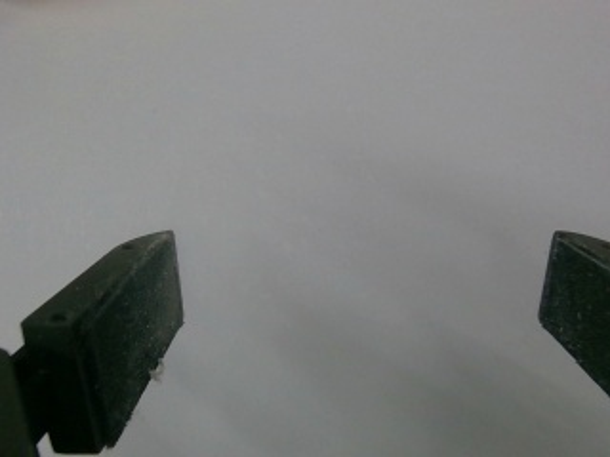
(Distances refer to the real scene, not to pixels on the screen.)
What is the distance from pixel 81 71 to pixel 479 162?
0.635 feet

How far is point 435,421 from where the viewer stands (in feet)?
0.36

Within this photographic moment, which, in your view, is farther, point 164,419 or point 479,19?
point 479,19

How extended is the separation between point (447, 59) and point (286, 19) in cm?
8.6

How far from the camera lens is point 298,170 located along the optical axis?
161 mm

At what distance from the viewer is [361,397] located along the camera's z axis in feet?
0.38

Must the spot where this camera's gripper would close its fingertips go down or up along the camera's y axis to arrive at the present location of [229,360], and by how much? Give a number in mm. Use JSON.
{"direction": "down", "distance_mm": 33}

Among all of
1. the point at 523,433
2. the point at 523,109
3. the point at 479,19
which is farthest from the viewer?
the point at 479,19

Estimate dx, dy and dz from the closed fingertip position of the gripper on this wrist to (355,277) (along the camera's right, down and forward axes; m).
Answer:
(0.002, 0.009, 0.023)

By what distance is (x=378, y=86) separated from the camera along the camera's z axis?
0.18m

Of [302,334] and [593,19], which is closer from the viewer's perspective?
[302,334]

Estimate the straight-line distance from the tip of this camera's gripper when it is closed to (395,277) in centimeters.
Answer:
2.7

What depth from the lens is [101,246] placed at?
0.504ft

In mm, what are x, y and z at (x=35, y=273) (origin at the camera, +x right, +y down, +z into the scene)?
(-95, 16, 151)

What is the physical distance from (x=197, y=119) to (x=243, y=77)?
0.103 feet

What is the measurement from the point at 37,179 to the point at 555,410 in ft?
0.66

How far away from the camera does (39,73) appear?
0.21m

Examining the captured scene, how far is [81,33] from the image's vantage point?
0.754 feet

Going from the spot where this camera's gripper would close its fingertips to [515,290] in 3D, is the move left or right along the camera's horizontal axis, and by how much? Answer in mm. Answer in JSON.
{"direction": "right", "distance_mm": 51}

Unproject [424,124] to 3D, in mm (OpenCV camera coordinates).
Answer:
(49, -42, 166)

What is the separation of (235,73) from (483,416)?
0.17m

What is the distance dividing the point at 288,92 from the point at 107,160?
0.08m

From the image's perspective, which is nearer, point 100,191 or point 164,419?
point 164,419

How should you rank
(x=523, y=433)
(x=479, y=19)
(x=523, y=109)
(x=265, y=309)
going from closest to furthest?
(x=523, y=433) < (x=265, y=309) < (x=523, y=109) < (x=479, y=19)

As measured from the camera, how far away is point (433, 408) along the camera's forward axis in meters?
0.11

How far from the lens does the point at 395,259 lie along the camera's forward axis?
5.34 inches

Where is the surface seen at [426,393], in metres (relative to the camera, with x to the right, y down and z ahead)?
(0.034, 0.046, 0.113)
